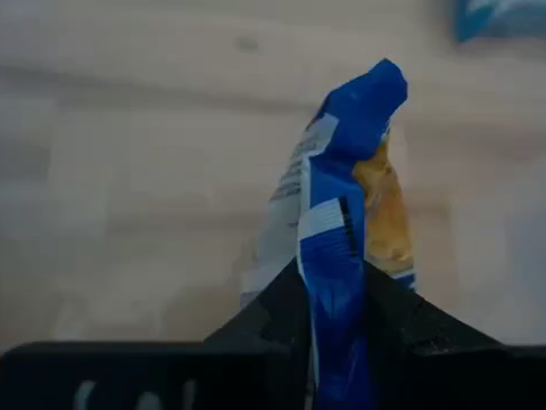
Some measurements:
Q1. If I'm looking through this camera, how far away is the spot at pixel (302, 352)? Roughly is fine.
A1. The camera is separated from the spot at pixel (302, 352) by 68 millimetres.

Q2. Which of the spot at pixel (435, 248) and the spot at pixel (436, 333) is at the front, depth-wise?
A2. Of the spot at pixel (436, 333) and the spot at pixel (435, 248), the one nearer the lens is the spot at pixel (436, 333).

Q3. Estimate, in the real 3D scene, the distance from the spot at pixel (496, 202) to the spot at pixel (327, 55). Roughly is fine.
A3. Measured in 3D, the distance from the spot at pixel (496, 202) to the spot at pixel (327, 55) is 149 millimetres.

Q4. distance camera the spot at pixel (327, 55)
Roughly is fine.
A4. The scene depth at the spot at pixel (327, 55) is 241 millimetres.

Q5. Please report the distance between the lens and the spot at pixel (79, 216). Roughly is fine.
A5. The spot at pixel (79, 216) sits 192 millimetres from the camera.

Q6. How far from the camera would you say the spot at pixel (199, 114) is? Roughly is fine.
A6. Along the camera's viewing axis, the spot at pixel (199, 114) is 216 millimetres out.

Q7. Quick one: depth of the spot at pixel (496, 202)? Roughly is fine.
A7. In camera coordinates, the spot at pixel (496, 202) has a depth of 236 millimetres.

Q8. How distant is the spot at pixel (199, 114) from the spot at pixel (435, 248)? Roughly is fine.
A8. The vector from the spot at pixel (435, 248) to the spot at pixel (199, 114) has a length of 163 millimetres.

